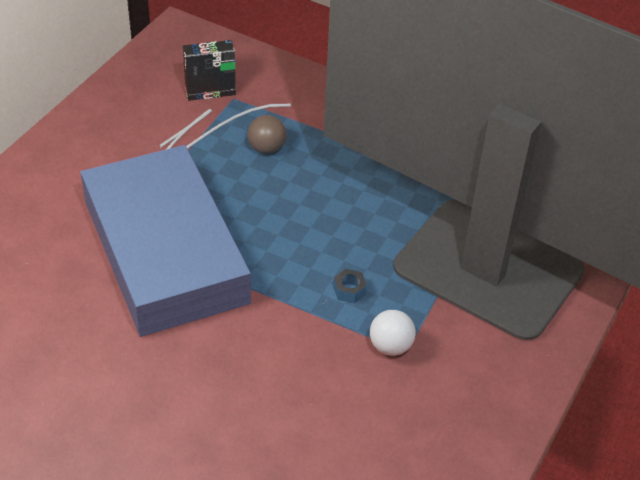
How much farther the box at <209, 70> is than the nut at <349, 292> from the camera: 0.25 meters.
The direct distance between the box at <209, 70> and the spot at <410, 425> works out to 0.66 meters.
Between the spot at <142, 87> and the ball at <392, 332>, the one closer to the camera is the ball at <392, 332>.
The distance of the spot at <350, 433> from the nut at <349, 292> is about 0.20 meters.
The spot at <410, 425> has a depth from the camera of 1.38 meters.
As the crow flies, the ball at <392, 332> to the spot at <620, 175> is 0.33 meters.
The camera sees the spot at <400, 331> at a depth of 1.41 meters.
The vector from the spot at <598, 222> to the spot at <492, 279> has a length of 0.19 meters.
